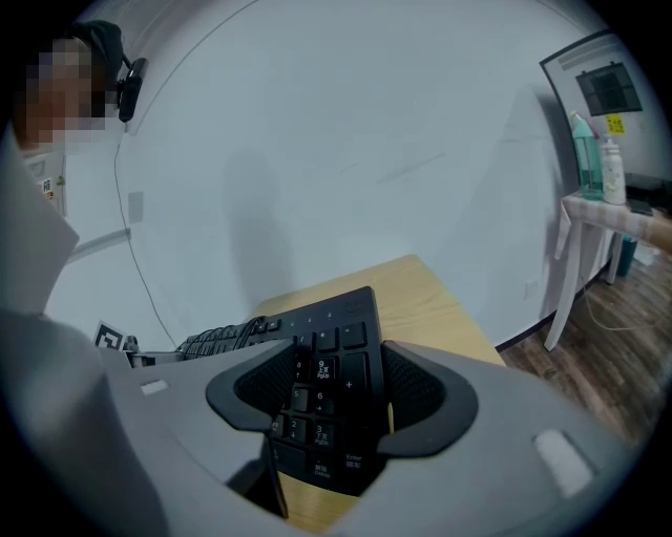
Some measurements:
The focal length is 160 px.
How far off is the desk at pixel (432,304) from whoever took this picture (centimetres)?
23.6
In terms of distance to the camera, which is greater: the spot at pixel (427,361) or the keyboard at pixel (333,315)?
keyboard at pixel (333,315)
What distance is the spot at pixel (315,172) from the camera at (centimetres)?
39.7
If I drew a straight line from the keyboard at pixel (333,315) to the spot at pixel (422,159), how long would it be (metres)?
0.462
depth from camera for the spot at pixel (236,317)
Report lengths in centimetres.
62.4
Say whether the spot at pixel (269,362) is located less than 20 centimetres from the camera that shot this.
Yep.
